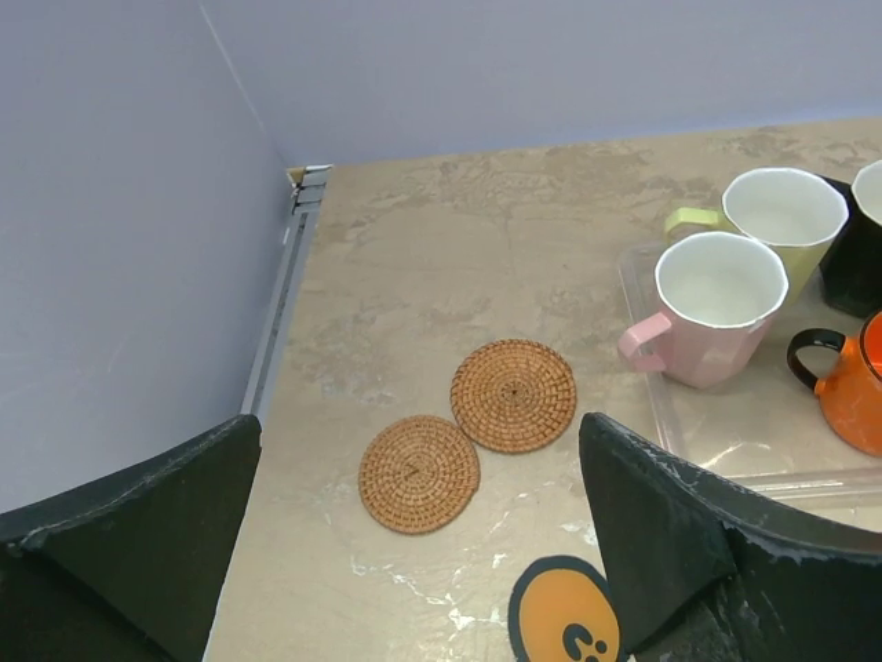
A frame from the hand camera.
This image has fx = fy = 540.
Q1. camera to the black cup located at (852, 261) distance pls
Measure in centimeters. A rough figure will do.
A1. 41 cm

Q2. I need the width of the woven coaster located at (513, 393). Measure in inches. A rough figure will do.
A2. 4 in

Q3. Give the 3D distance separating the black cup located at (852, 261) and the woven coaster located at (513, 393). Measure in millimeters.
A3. 285 mm

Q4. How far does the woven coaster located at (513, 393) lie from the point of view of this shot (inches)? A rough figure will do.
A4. 18 in

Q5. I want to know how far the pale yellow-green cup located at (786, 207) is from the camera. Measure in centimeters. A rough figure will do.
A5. 41 cm

